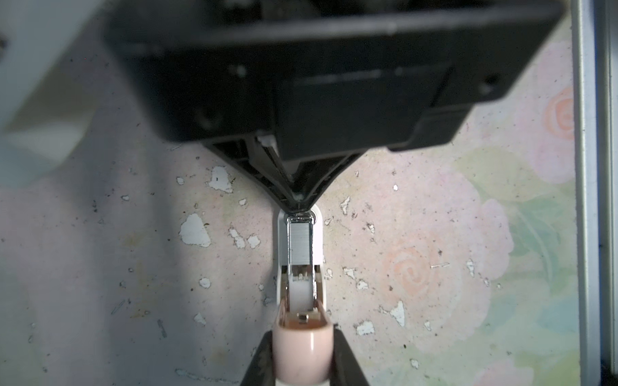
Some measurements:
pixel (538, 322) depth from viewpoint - 155 mm.
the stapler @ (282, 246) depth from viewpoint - 137 mm.
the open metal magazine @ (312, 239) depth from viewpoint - 130 mm.
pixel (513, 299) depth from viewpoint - 154 mm.
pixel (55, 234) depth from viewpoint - 139 mm.
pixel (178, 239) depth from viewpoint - 142 mm.
